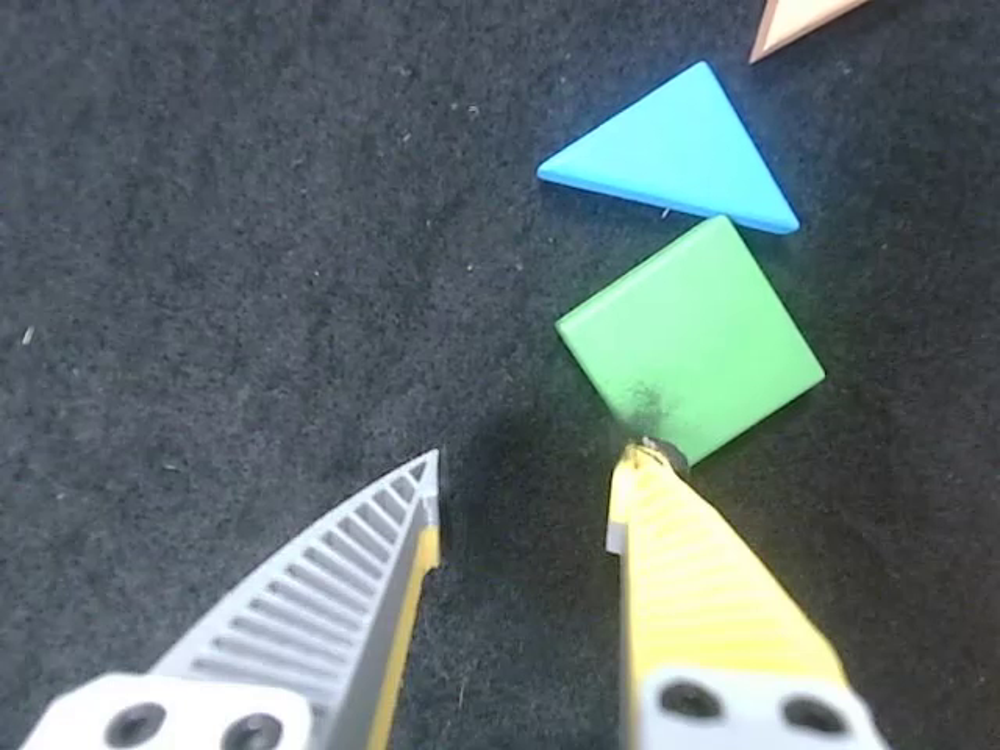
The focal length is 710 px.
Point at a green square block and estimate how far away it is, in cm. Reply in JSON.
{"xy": [692, 350], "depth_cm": 12.6}
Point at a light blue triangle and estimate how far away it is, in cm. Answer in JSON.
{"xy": [678, 149], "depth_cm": 12.6}
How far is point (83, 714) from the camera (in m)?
0.07
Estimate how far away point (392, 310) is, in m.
0.13
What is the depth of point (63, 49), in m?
0.13
